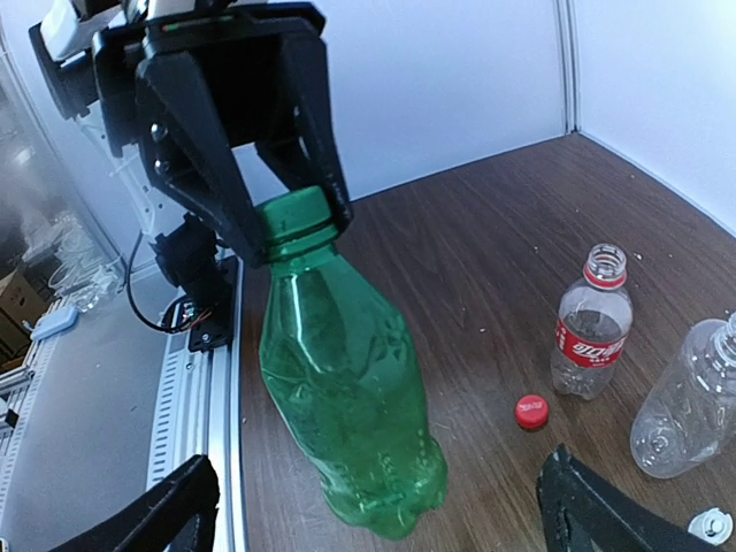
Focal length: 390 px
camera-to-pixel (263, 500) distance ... 320 mm
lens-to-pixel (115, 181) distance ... 603 mm
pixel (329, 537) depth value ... 282 mm
